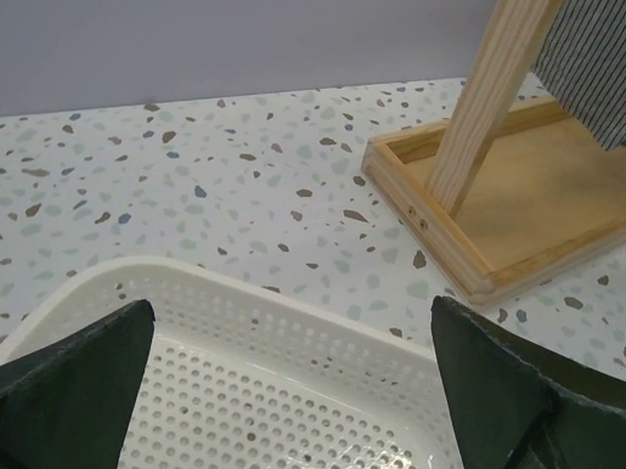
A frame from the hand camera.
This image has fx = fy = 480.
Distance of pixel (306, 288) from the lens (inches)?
19.2
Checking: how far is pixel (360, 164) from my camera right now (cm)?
62.3
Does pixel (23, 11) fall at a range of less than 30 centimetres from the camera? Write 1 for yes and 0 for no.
0
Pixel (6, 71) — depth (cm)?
56.0
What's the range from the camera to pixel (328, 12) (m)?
0.637
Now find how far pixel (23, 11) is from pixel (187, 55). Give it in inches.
7.3
